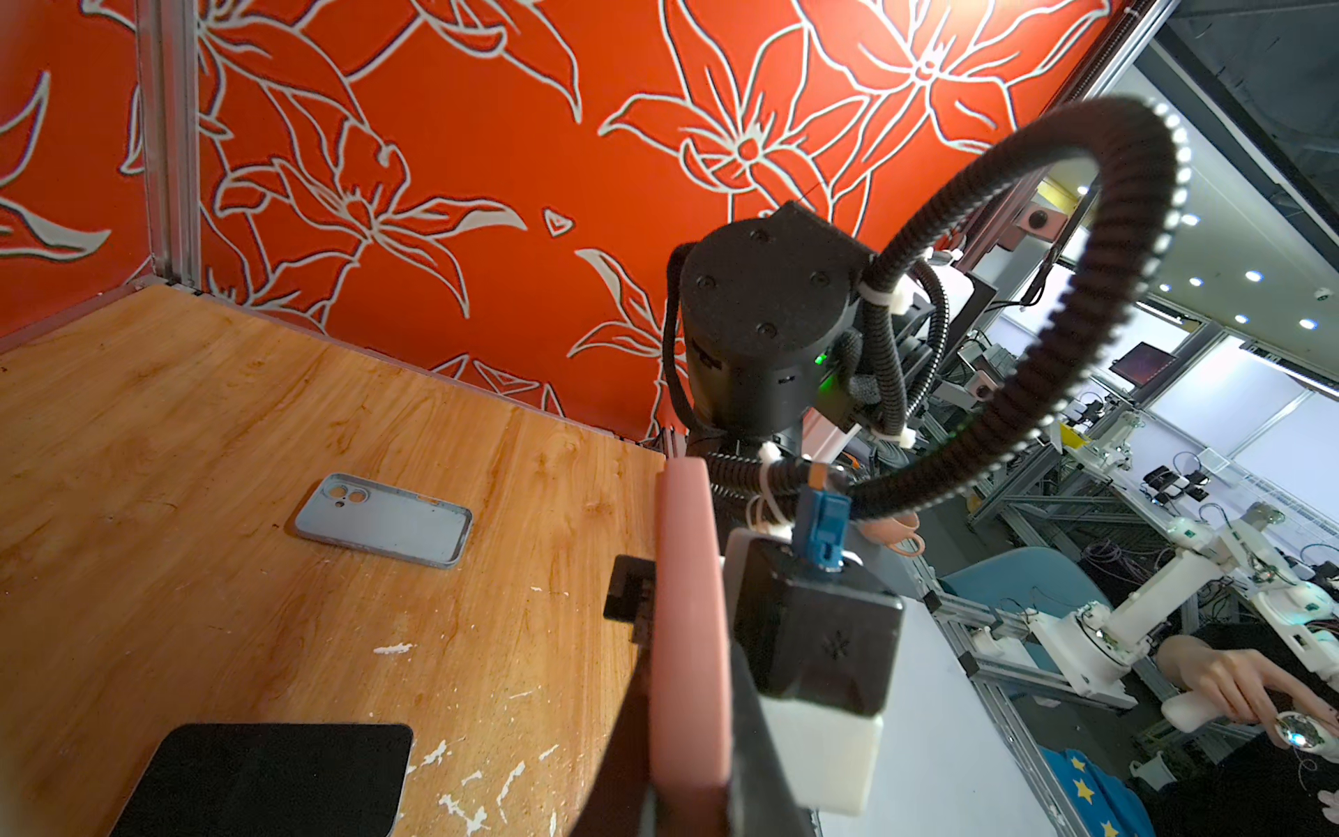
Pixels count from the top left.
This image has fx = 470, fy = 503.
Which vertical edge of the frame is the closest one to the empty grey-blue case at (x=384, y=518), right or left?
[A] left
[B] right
[A]
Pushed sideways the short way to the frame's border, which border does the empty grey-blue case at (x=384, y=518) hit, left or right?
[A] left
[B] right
[A]
